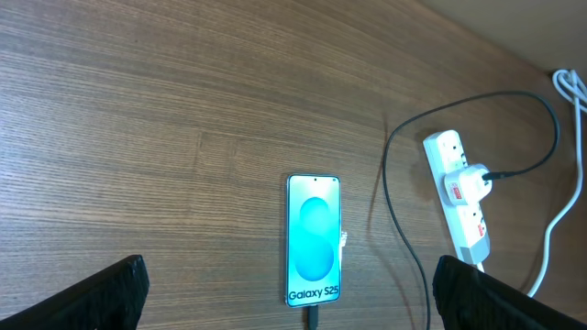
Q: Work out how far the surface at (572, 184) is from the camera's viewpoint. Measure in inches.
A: 26.1 in
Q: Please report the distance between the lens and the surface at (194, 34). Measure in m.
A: 0.314 m
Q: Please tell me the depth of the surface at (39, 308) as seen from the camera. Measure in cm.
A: 6.0 cm
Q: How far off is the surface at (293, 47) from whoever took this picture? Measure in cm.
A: 36.7 cm
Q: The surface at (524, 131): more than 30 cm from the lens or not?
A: yes
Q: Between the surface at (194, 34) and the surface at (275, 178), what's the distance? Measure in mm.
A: 177 mm
